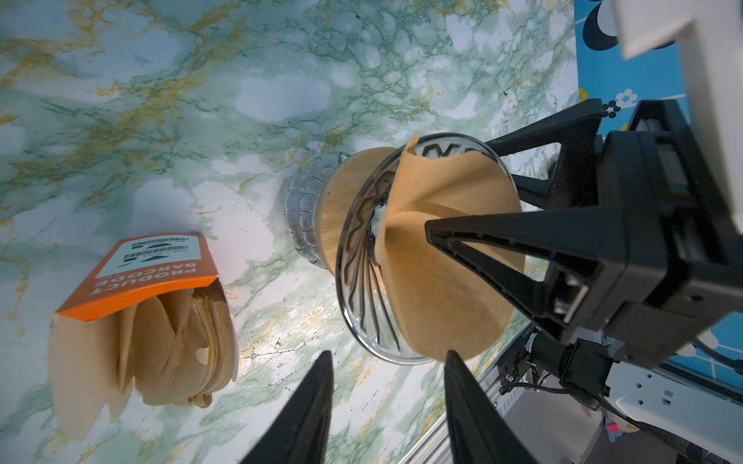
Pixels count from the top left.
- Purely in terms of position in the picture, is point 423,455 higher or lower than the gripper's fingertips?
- In the picture, point 423,455 appears lower than the gripper's fingertips.
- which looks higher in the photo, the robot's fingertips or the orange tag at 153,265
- The orange tag at 153,265 is higher in the photo.
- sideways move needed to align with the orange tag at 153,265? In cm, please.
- From here, 12 cm to the left.
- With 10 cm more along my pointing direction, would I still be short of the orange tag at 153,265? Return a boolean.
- False
